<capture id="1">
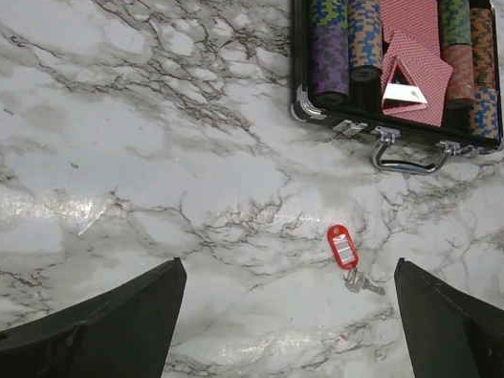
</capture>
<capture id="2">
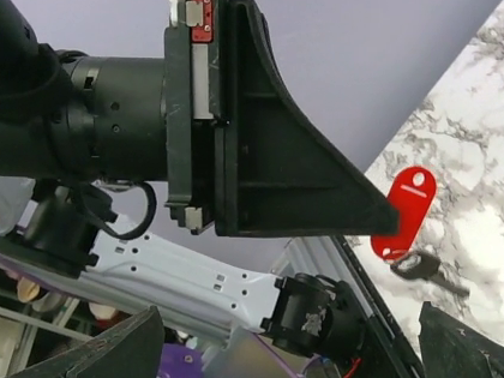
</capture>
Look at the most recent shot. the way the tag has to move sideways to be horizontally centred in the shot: left.
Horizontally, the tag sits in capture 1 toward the right.
